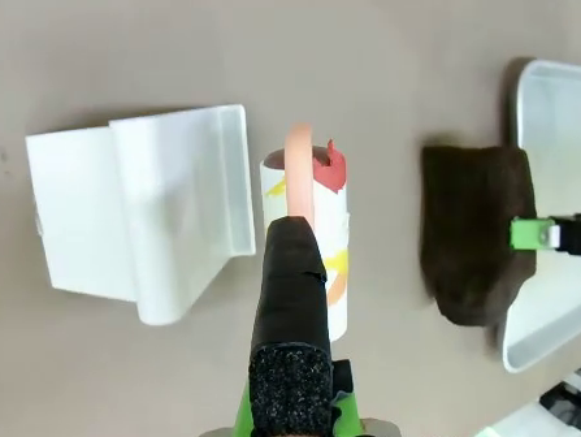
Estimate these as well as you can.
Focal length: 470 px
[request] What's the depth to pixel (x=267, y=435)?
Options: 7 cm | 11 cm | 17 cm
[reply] 11 cm
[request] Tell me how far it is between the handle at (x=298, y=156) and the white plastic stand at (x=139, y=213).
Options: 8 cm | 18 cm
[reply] 8 cm
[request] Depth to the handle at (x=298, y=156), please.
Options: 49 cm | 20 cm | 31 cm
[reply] 20 cm
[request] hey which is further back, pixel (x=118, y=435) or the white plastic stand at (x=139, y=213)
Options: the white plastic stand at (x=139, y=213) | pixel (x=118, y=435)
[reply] pixel (x=118, y=435)
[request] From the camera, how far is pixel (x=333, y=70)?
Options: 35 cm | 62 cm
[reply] 35 cm
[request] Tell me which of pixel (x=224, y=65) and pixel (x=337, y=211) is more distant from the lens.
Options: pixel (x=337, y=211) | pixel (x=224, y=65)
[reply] pixel (x=224, y=65)
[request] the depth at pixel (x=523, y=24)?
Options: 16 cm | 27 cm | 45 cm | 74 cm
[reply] 45 cm
